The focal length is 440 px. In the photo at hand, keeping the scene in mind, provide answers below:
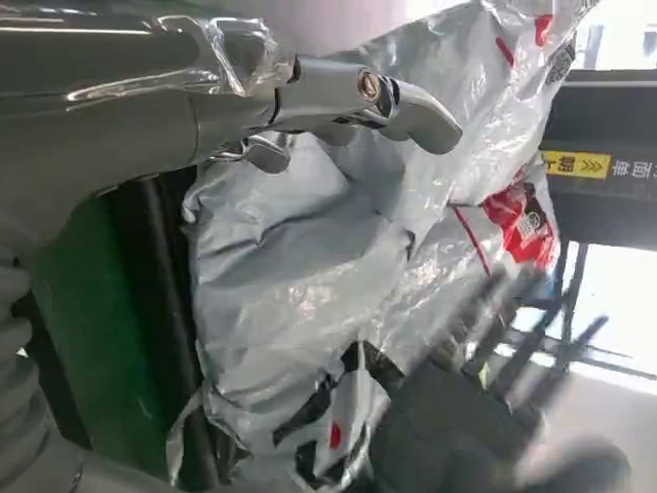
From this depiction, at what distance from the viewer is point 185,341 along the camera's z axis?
259mm

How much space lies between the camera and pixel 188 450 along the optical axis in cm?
28.9

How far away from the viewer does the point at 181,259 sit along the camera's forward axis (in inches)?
9.49

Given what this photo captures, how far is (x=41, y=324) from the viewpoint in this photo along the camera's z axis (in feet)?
0.710

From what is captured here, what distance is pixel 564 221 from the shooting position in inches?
16.61
